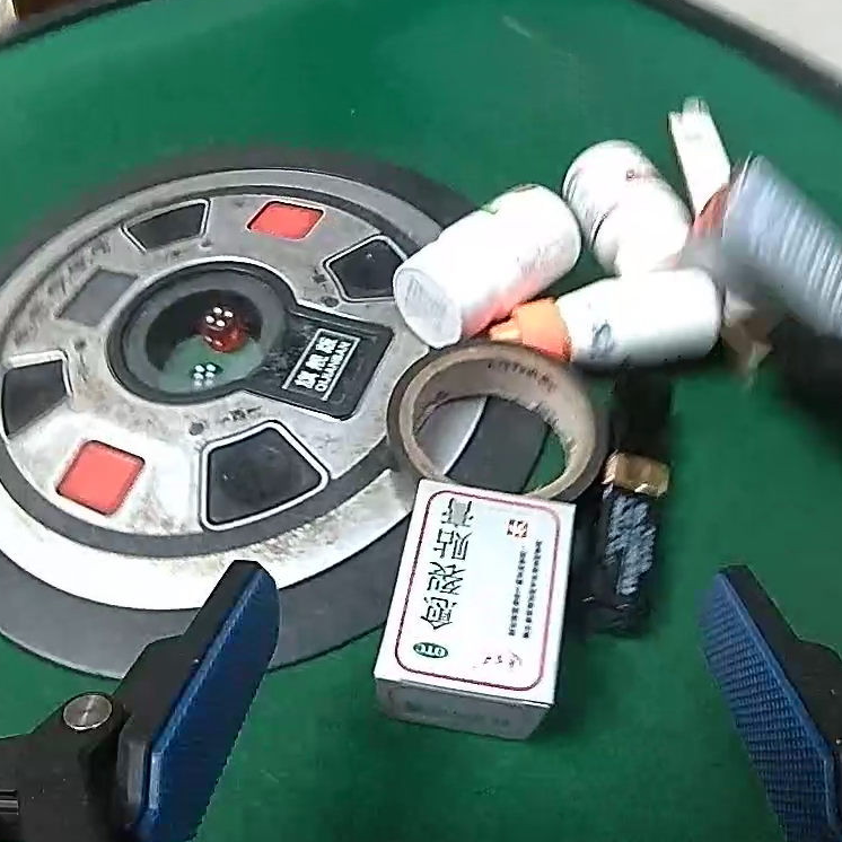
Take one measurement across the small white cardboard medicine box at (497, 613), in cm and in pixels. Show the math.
Physical size ≈ 3.3 cm
Edge pixels: (394, 595), (561, 625)
Size in pixels = √((561 - 394)² + (625 - 595)²) = 170 px
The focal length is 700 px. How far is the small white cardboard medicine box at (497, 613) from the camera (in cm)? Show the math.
Distance from the camera = focal length × physical size / size in pixels = 700 × 3.3 / 170 = 13.6 cm
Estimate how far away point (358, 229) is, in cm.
25.6
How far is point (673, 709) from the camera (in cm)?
15.5
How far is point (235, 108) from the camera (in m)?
0.32
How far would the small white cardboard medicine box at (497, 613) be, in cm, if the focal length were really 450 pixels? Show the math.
Distance from the camera = focal length × physical size / size in pixels = 450 × 3.3 / 170 = 8.7 cm
